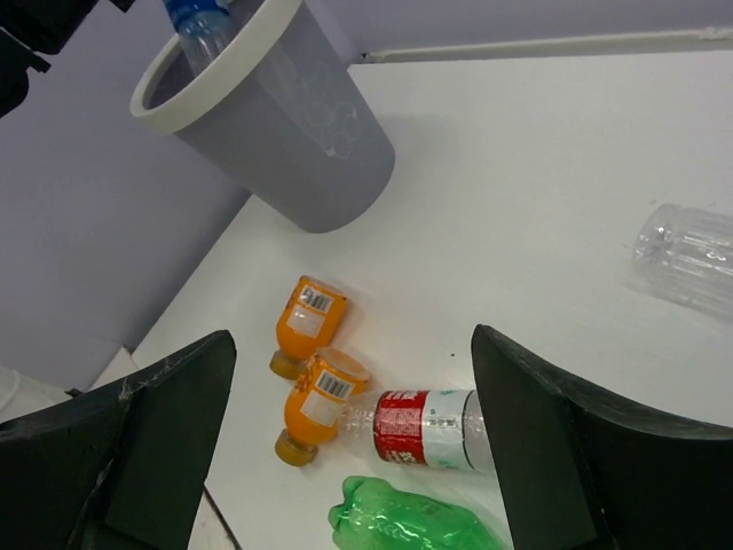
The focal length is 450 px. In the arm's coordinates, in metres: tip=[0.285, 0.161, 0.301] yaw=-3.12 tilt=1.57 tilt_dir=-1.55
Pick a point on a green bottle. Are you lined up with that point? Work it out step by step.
Green bottle: pixel (378, 516)
Where the gripper would land, going straight down: (558, 509)
Error right in the image ≈ -0.123 m
Error up in the image ≈ 0.002 m
Image right, in the arm's axes = (cos(yaw), sin(yaw)) = (cos(-3.12), sin(-3.12)) = (-1.000, -0.022)
Image up, in the arm's axes = (-sin(yaw), cos(yaw)) = (0.022, -1.000)
Move = error right * image right + error up * image up = -0.123 * (-1.000, -0.022) + 0.002 * (0.022, -1.000) = (0.123, 0.001) m
Target = tip + move = (0.285, 0.161) + (0.123, 0.001) = (0.408, 0.162) m
Distance to move = sqrt(0.123^2 + 0.001^2) = 0.123 m
Lined up (within 0.02 m)? 0.123 >= 0.02, so no
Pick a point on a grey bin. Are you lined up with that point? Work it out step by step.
Grey bin: pixel (276, 111)
Where the gripper would land, going straight down: (558, 509)
Error right in the image ≈ -0.148 m
Error up in the image ≈ 0.374 m
Image right, in the arm's axes = (cos(yaw), sin(yaw)) = (cos(-3.12), sin(-3.12)) = (-1.000, -0.022)
Image up, in the arm's axes = (-sin(yaw), cos(yaw)) = (0.022, -1.000)
Move = error right * image right + error up * image up = -0.148 * (-1.000, -0.022) + 0.374 * (0.022, -1.000) = (0.156, -0.371) m
Target = tip + move = (0.285, 0.161) + (0.156, -0.371) = (0.441, -0.210) m
Distance to move = sqrt(0.156^2 + (-0.371)^2) = 0.402 m
Lined up (within 0.02 m)? 0.402 >= 0.02, so no
